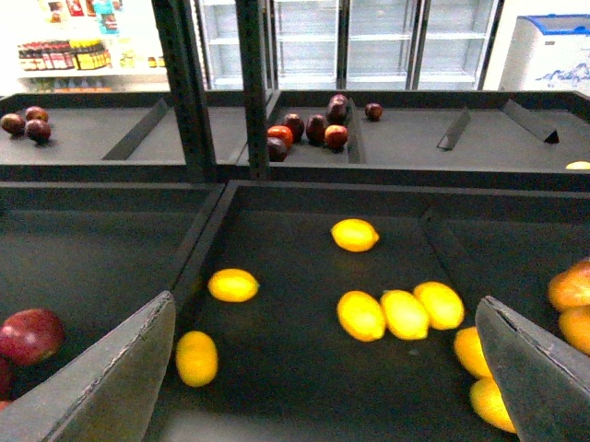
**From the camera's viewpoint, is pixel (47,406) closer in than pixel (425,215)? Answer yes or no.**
yes

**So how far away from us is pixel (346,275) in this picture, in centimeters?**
I'd say 70.8 centimeters.

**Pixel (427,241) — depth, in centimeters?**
78.7 centimeters or so.

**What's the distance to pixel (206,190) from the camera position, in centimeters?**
It's 87.5 centimeters away.

